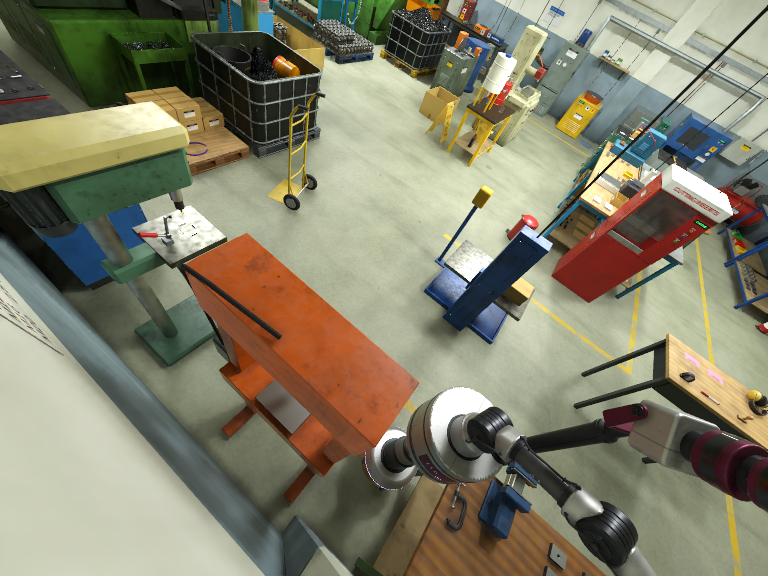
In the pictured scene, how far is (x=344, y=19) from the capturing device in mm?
6831

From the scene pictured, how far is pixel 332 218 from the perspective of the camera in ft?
11.448

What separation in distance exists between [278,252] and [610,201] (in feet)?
14.132

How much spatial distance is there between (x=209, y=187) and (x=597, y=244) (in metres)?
4.528

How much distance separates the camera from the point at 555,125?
25.879 ft

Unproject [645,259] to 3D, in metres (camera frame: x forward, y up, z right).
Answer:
(3.301, 0.322, 2.955)

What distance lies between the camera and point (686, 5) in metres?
5.985

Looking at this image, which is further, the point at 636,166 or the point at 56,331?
the point at 636,166

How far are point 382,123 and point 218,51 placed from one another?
264.0 centimetres

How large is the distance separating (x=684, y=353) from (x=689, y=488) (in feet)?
4.959

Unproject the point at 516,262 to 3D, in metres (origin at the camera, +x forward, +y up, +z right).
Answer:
(2.252, 0.197, 1.022)

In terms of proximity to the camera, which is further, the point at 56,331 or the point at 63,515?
the point at 56,331

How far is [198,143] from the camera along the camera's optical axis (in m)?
3.334

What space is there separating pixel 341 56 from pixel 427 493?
7.422 meters

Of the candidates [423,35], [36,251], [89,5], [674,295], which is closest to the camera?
[36,251]

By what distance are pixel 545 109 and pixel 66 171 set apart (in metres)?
9.669

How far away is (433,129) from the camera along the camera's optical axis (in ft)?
18.172

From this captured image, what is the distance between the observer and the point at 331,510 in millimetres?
1947

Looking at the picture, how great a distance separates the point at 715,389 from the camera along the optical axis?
2.277 meters

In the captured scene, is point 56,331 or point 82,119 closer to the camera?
point 56,331

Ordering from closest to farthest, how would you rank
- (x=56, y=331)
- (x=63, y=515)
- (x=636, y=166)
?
(x=63, y=515), (x=56, y=331), (x=636, y=166)

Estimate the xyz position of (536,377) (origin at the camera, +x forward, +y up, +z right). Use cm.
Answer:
(303.3, -92.9, 158.3)

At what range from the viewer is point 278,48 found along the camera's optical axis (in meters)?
3.869
